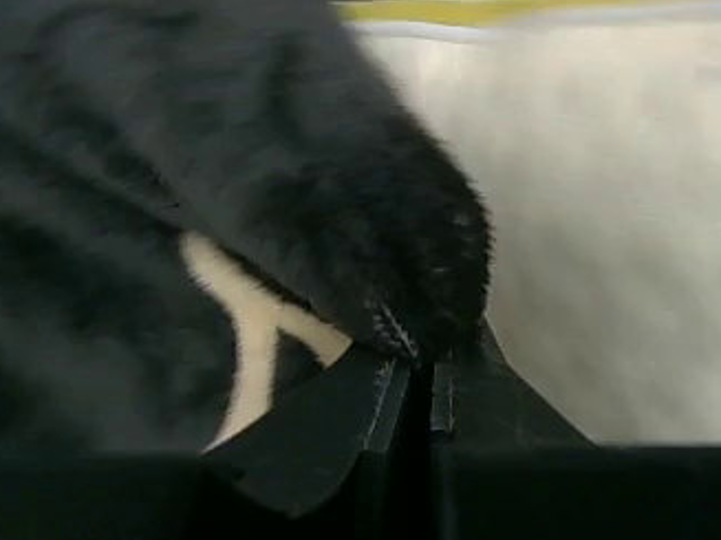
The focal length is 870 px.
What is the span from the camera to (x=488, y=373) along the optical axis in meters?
0.104

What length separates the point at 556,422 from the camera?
89mm

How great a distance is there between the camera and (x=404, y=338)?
0.389ft

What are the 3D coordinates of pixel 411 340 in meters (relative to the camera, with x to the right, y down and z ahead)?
(0.007, 0.009, 0.118)

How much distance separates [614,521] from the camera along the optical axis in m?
0.033

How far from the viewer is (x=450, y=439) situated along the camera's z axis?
3.32 inches

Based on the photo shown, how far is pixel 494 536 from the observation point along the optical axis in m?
0.033

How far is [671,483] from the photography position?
1.30 inches

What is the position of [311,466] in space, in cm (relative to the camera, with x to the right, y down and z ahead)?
(-0.4, 1.7, 7.8)

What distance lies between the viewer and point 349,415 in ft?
0.304

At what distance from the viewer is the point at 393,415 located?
93 millimetres

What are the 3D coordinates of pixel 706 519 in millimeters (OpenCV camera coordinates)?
(13, 10, 32)
